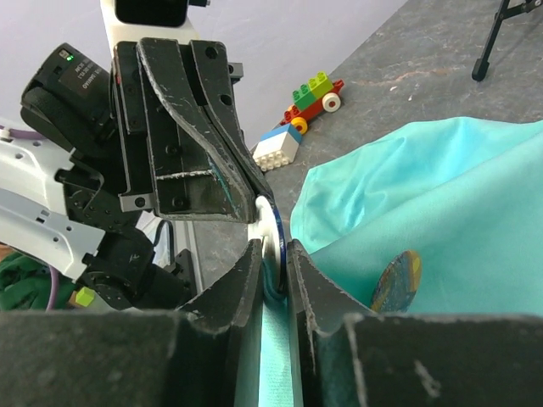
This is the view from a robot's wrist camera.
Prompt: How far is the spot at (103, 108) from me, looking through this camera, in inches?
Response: About 10.5 in.

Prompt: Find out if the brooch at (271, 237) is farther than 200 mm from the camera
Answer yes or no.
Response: No.

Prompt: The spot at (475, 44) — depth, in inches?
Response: About 17.5 in.

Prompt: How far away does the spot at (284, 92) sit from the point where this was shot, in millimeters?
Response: About 722 mm.

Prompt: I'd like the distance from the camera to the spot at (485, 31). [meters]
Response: About 0.446 m.

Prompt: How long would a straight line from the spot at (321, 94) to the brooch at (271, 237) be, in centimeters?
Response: About 47.0 cm.

